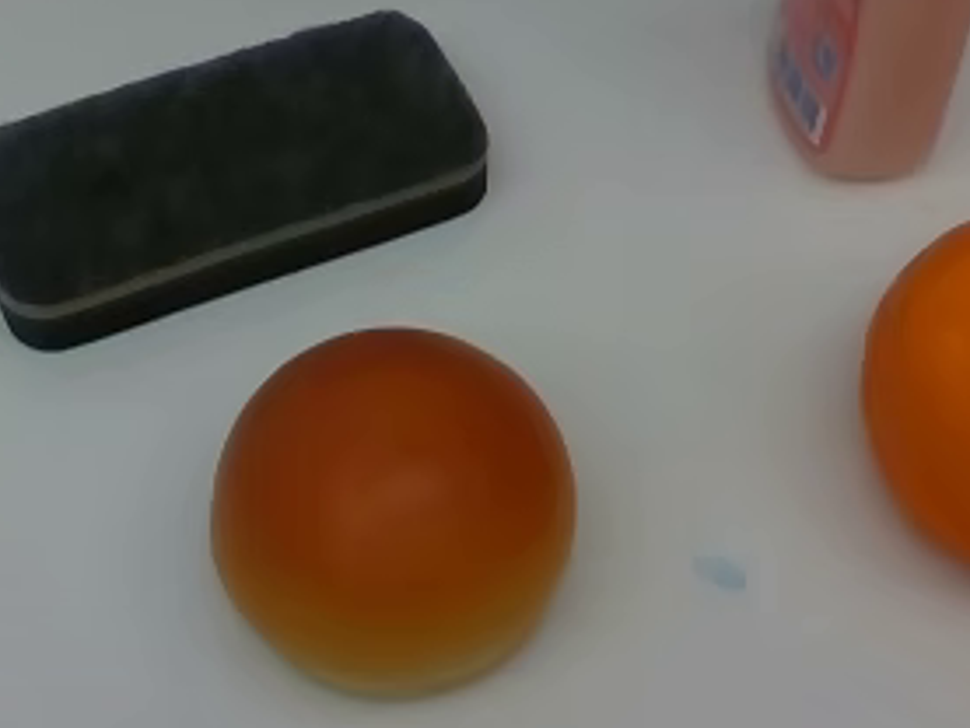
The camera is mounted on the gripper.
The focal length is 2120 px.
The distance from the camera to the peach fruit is 0.338 m.
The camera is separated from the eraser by 0.419 m.
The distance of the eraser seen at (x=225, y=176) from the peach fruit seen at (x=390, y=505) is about 0.104 m.
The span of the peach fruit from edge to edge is 0.060 m.
